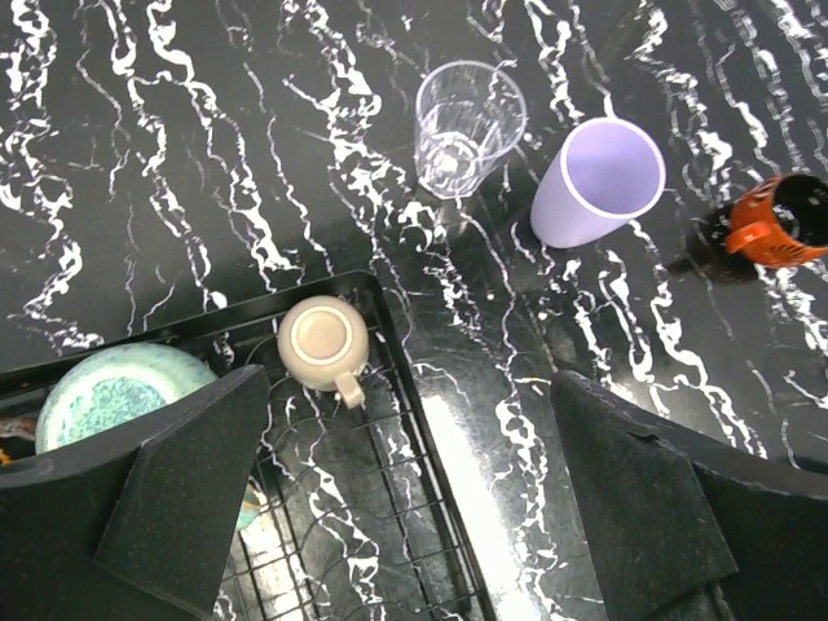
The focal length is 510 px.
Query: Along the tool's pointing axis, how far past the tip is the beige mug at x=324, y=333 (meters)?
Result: 0.128 m.
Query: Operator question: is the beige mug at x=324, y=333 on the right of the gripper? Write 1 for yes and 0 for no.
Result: 0
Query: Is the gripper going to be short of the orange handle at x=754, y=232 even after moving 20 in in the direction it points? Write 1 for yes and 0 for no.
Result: 0
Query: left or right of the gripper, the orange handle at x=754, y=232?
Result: Right.
